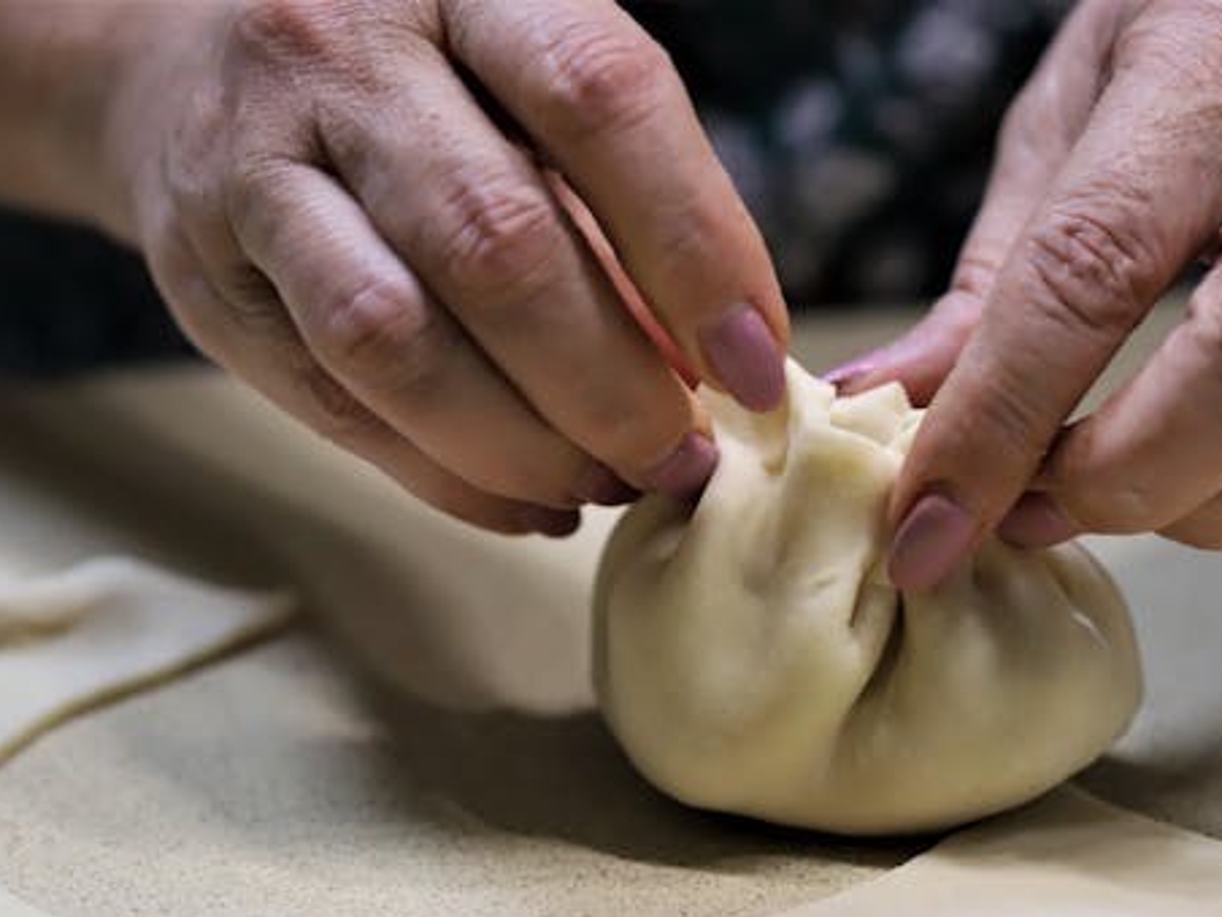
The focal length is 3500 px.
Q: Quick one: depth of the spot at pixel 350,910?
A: 17.7 in
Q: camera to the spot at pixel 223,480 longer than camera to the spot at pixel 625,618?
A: yes
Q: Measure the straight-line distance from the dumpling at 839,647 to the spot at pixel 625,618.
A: 1.3 in
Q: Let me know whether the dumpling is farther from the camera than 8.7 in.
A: yes
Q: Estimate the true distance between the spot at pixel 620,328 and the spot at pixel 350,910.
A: 3.2 in
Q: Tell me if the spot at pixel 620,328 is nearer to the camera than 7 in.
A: no
